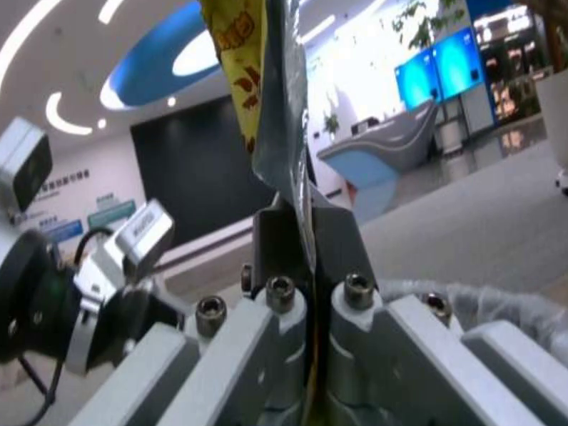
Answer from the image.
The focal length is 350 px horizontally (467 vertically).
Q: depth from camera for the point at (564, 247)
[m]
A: 1.253
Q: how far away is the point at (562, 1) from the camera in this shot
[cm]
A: 166.2
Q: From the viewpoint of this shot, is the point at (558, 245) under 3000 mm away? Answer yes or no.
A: Yes
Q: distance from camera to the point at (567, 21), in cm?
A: 166.1
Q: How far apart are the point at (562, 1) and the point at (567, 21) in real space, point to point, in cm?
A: 7.4
